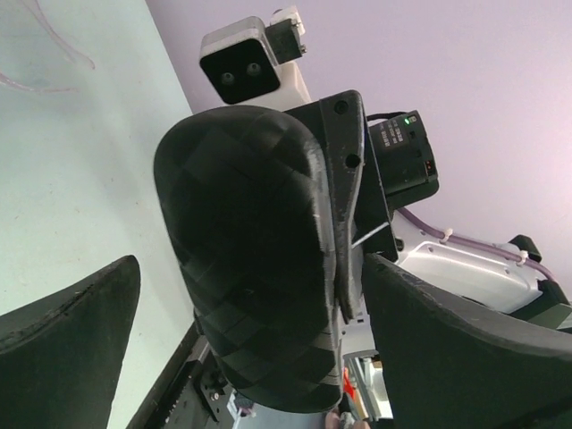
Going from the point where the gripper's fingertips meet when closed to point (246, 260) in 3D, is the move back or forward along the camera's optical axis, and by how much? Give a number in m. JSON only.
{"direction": "back", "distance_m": 0.018}

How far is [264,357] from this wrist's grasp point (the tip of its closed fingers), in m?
0.045

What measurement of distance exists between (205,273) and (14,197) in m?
0.278

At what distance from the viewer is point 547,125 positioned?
2.256 feet

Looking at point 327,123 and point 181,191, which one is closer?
point 181,191

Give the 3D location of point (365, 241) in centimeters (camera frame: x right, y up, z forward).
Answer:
(4.4, -1.5, 22.1)

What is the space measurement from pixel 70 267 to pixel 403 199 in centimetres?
31.2

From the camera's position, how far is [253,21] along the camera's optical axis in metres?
0.223

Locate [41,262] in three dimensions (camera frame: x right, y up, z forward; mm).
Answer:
(-219, -43, 325)

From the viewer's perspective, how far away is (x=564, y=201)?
728mm

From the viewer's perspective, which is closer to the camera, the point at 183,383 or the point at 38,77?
the point at 38,77

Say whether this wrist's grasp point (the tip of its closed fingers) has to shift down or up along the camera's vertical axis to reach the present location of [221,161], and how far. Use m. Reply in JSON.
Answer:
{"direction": "up", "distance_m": 0.034}

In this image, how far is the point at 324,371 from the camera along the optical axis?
6.68 inches

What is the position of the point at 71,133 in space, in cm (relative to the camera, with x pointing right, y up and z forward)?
(-23.6, 8.9, 40.3)

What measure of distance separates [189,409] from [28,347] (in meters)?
0.452

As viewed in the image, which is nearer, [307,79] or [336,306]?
[336,306]

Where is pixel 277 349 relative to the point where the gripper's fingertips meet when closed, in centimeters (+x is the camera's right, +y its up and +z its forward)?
(1.0, -3.8, 1.0)

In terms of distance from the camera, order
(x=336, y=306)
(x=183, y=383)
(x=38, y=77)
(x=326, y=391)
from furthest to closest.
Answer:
(x=183, y=383), (x=38, y=77), (x=326, y=391), (x=336, y=306)

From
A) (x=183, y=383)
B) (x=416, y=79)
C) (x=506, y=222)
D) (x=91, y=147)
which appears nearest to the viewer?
(x=91, y=147)

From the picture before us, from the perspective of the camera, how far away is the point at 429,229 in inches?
15.45

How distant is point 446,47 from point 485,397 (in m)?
0.711

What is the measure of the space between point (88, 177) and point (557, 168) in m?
0.757

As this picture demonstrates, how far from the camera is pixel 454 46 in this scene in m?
0.665

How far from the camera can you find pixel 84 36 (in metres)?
0.469

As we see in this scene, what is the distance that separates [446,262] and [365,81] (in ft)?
1.417

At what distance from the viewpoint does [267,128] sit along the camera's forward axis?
0.114 meters

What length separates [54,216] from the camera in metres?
0.352
